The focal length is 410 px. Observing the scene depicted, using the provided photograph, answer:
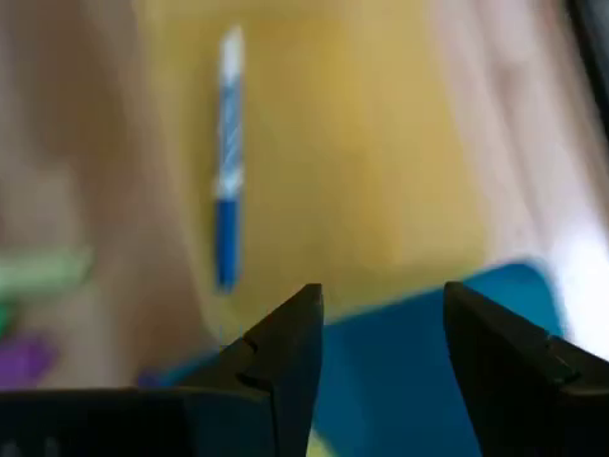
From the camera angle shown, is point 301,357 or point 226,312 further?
point 226,312

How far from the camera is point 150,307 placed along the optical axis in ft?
0.677

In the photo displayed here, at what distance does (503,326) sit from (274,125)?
0.611 feet

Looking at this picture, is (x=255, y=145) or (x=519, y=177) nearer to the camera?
(x=255, y=145)

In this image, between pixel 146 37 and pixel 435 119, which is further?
pixel 435 119

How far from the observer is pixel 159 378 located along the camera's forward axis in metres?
0.202

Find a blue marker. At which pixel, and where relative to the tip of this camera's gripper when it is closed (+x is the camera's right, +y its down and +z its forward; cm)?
[227,208], offset (-6.2, -2.9, 11.4)

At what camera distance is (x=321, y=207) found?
9.26 inches

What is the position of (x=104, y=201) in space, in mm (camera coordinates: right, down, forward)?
(-95, -13, 209)

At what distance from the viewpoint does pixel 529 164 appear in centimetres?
27.9

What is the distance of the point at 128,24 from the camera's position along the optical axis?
8.83 inches

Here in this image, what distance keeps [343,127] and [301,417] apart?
0.193 m

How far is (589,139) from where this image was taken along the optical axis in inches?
11.75

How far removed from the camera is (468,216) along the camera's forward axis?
25.9 centimetres

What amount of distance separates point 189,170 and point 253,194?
3.4 centimetres

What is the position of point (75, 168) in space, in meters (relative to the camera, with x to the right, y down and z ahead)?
(-0.108, -0.029, 0.208)

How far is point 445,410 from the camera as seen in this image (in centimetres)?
23.5

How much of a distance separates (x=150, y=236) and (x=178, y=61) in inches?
3.73
